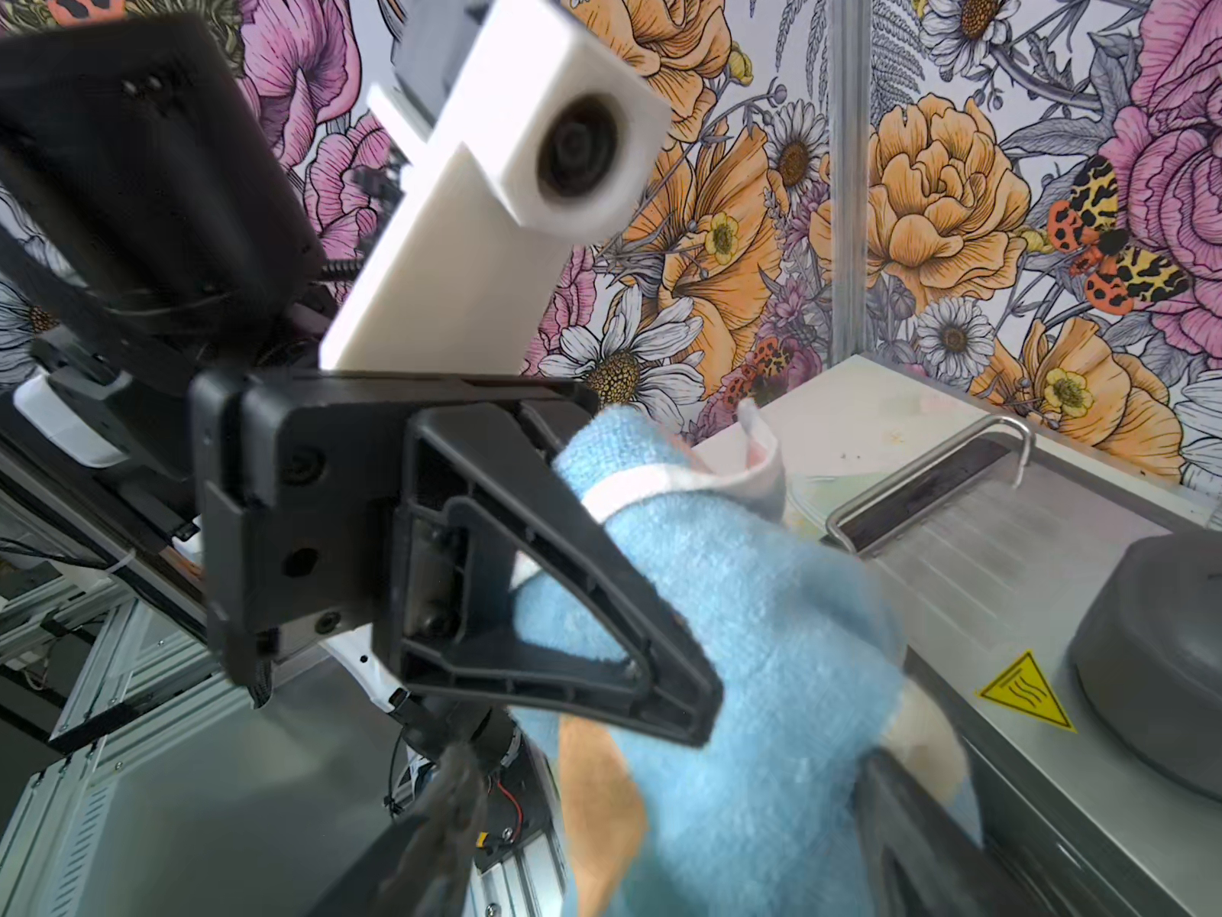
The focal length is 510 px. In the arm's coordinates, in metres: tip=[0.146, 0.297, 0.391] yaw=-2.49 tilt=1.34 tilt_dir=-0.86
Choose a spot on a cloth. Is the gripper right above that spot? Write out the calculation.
Cloth: at (716, 829)
Spot straight below the gripper: (679, 783)
Offset right in the picture ≈ 0.007 m
Offset up in the picture ≈ -0.006 m
Picture right, in the arm's axes = (cos(yaw), sin(yaw)) = (cos(-2.49), sin(-2.49)) = (-0.795, -0.606)
Picture up, in the arm's axes = (-sin(yaw), cos(yaw)) = (0.606, -0.795)
Move = offset right × picture right + offset up × picture up = 0.007 × (-0.795, -0.606) + (-0.006) × (0.606, -0.795) = (-0.009, 0.001) m
Target = tip + move = (0.146, 0.297) + (-0.009, 0.001) = (0.137, 0.298) m
Distance to move = √((-0.009)² + 0.001²) = 0.009 m
Lined up (within 0.02 m)? 0.009 < 0.02, so yes
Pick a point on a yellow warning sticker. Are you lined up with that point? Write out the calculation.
Yellow warning sticker: at (1022, 692)
Spot straight below the gripper: (679, 783)
Offset right in the picture ≈ 0.116 m
Offset up in the picture ≈ 0.066 m
Picture right, in the arm's axes = (cos(yaw), sin(yaw)) = (cos(-2.49), sin(-2.49)) = (-0.795, -0.606)
Picture up, in the arm's axes = (-sin(yaw), cos(yaw)) = (0.606, -0.795)
Move = offset right × picture right + offset up × picture up = 0.116 × (-0.795, -0.606) + 0.066 × (0.606, -0.795) = (-0.052, -0.123) m
Target = tip + move = (0.146, 0.297) + (-0.052, -0.123) = (0.094, 0.174) m
Distance to move = √((-0.052)² + (-0.123)²) = 0.134 m
Lined up (within 0.02 m)? 0.134 ≥ 0.02, so no
